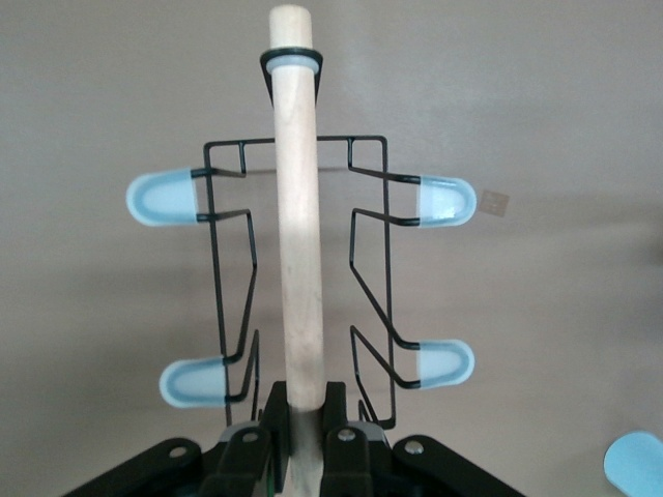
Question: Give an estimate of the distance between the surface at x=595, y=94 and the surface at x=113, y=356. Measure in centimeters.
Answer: 56.3 centimeters.

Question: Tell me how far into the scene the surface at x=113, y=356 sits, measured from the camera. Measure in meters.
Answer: 0.411 meters.

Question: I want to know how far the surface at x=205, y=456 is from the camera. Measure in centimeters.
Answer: 11.6 centimeters.

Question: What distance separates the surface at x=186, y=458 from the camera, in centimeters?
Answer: 10.7 centimeters.

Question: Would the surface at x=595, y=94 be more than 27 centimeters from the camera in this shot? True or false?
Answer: True.

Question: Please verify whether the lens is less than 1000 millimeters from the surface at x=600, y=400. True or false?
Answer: True.

